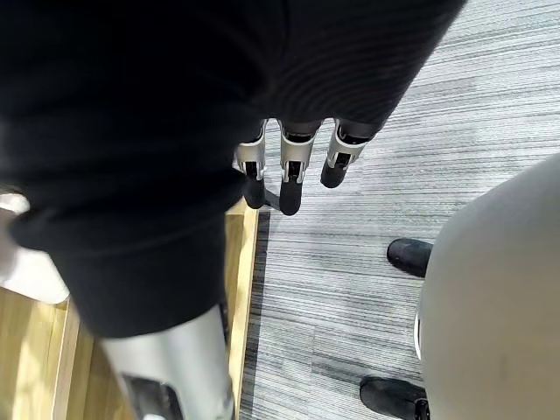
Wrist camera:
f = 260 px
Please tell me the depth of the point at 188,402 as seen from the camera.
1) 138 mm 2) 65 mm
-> 2
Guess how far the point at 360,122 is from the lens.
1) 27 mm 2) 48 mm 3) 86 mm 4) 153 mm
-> 3
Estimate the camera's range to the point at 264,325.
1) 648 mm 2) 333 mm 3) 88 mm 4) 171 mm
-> 1
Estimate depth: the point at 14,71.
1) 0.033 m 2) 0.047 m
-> 1
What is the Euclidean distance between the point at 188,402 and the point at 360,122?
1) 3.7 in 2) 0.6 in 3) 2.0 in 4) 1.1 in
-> 1
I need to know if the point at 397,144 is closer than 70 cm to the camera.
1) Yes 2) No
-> 1
